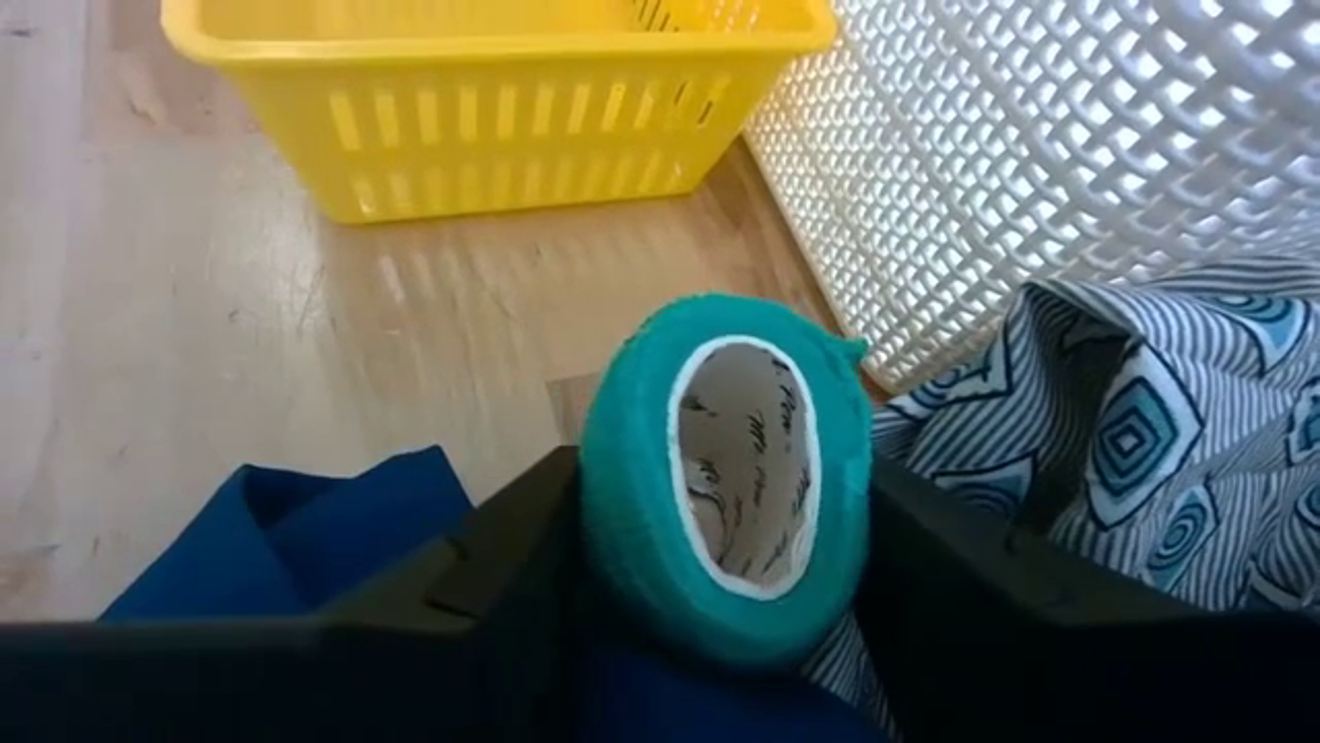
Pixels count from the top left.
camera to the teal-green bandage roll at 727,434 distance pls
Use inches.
approximately 4.1 in

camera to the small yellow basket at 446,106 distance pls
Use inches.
approximately 4.8 in

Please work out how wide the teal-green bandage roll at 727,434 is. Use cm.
approximately 3.7 cm

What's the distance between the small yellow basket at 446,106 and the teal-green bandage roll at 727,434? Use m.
approximately 0.078 m

